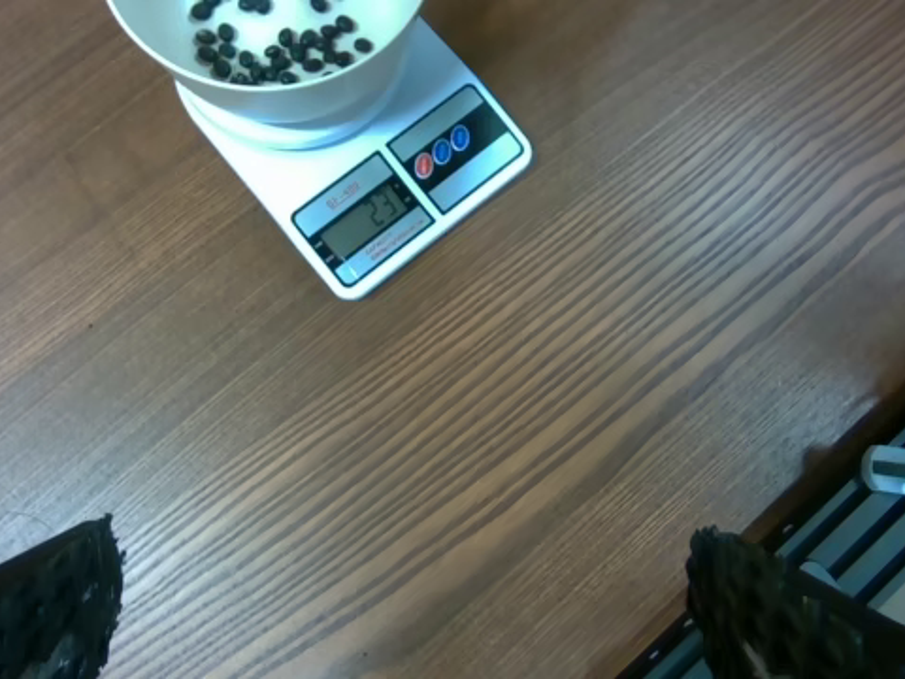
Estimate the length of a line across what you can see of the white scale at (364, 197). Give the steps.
Actual span ≈ 15.0 cm
Opposite edges: (261, 201), (449, 49)
Span in pixels = sqrt((449 - 261)^2 + (201 - 49)^2) = 242 px
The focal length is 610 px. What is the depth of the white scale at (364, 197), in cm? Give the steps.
Distance = focal length * actual span / span in pixels = 610 * 15.0 / 242 = 37.8 cm
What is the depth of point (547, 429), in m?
0.364
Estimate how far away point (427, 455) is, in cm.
35.9
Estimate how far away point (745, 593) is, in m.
0.085
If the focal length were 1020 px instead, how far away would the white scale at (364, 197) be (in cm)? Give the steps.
Distance = focal length * actual span / span in pixels = 1020 * 15.0 / 242 = 63.2 cm
